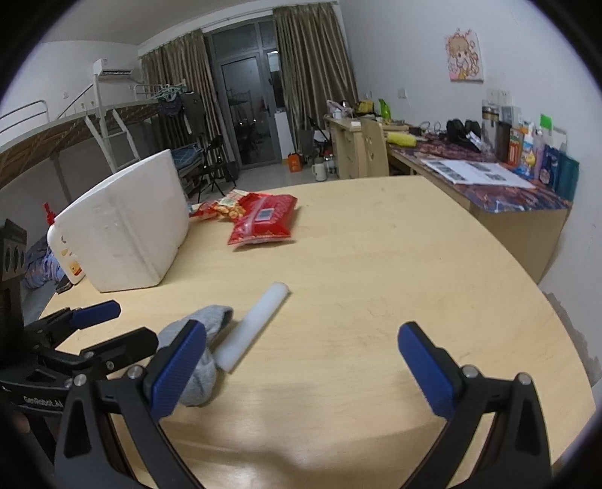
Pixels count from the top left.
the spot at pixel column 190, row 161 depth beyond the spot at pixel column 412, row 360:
2.73 meters.
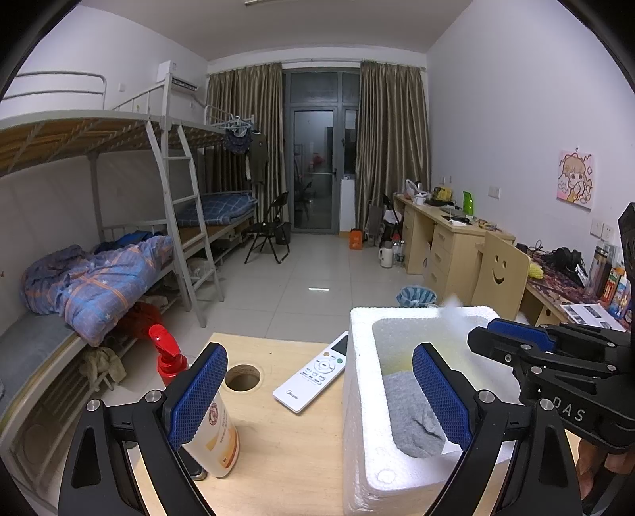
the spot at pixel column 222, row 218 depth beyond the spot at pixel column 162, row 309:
0.97 meters.
